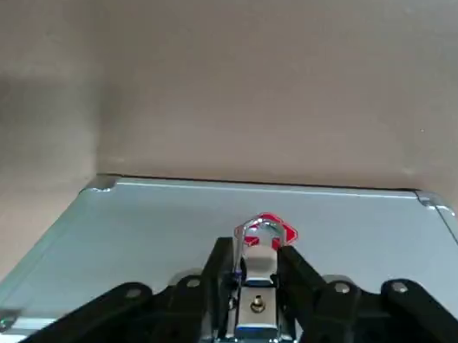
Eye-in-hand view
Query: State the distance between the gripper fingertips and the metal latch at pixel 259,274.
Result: 8 mm.
